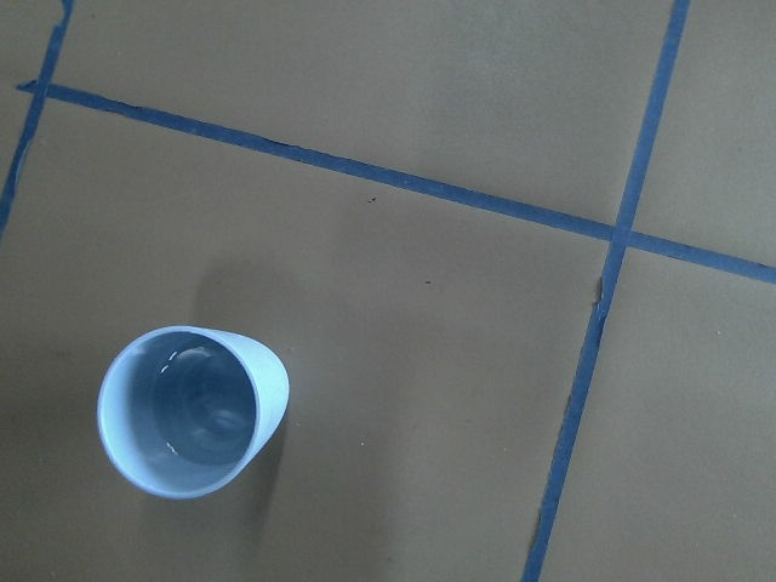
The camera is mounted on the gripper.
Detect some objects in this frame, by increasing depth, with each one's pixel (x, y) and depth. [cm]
- white cup: [182, 410], 33.2 cm
- blue tape: [699, 256], 35.2 cm
- blue tape: [586, 365], 35.3 cm
- blue tape: [471, 198], 36.2 cm

